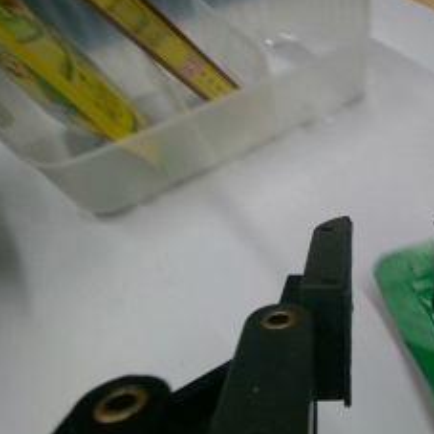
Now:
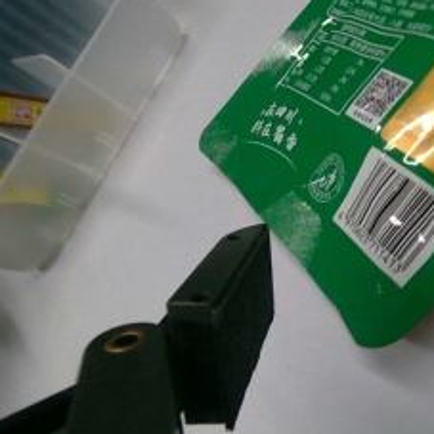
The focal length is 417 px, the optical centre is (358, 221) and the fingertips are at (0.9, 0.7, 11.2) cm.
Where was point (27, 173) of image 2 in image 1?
[166, 135]
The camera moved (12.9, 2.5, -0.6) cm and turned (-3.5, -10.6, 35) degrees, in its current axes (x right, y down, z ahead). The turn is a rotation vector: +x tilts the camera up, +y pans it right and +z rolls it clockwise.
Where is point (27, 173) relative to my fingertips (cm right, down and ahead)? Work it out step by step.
In image 1: (166, 135)
Lens distortion: small
Corrected for the turn = (166, 135) rotated by (3.5, 10.6, -35) degrees = (228, 213)
Shift in x = 228 - 27 = 201 px
Pixels from centre = 228 - 358 = -130 px
Depth = (focal length * move right - pixels from centre * move ahead) / shift = (417 * 12.9 - (-130) * (-0.6)) / 201 = (5379.3 - 78) / 201 = 5301.3 / 201 = 26.4 cm
Right of the camera ~ -21.2 cm
Down from the camera ~ -3.1 cm
From the fingertips = (right, down, depth) - fingertips = (-21.2, -3.1, 26.4) - (0.9, 0.7, 11.2) = (-22.1, -3.8, 15.2) cm
Would closing now pinch that exact spot? no
